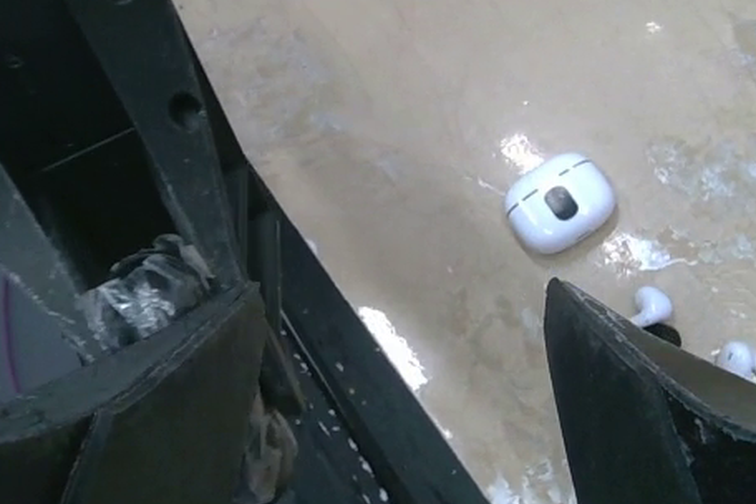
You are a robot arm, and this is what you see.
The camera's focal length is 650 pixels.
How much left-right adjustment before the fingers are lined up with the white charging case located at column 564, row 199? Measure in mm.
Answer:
From here, 81 mm right.
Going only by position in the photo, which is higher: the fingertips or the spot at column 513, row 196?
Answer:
In the photo, the spot at column 513, row 196 appears higher than the fingertips.
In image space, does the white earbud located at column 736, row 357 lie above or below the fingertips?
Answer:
The white earbud located at column 736, row 357 appears below the fingertips in the picture.
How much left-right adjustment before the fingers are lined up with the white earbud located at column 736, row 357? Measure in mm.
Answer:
From here, 149 mm right.
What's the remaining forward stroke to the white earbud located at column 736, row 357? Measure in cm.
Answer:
Looks like 5.5 cm.
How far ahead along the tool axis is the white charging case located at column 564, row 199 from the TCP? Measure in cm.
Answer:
It's 13.6 cm.
